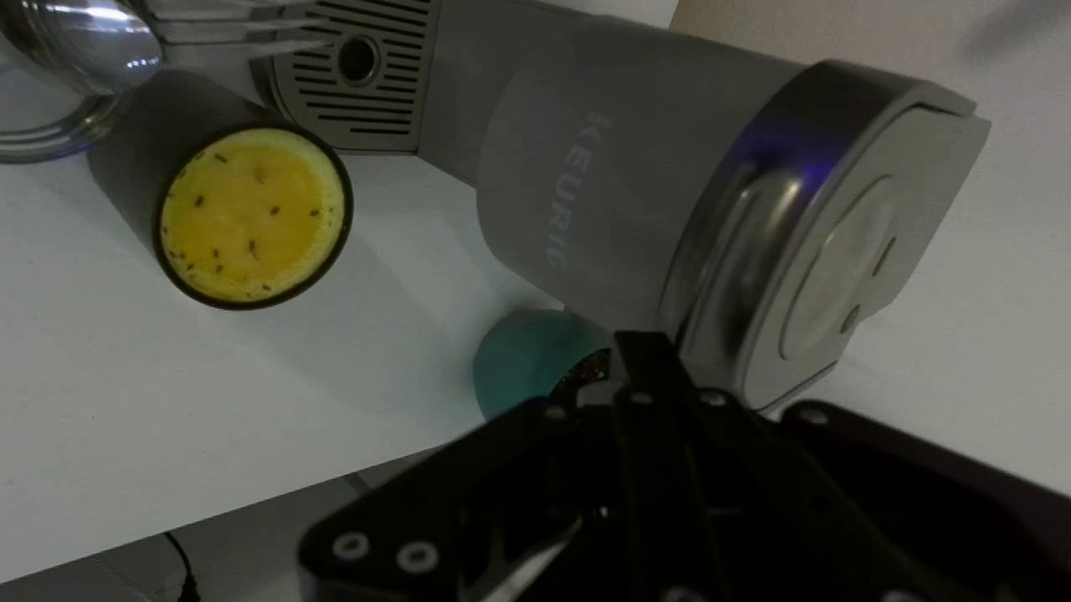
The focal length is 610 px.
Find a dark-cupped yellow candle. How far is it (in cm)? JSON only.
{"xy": [251, 217], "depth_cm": 28.0}
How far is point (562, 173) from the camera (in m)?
0.205
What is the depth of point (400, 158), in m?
0.433
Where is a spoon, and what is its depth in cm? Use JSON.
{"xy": [95, 42], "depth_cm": 17.0}
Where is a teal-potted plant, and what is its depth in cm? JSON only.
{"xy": [519, 360], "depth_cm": 57.0}
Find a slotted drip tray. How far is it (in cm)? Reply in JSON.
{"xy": [376, 109], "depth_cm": 37.7}
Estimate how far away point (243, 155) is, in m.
0.262
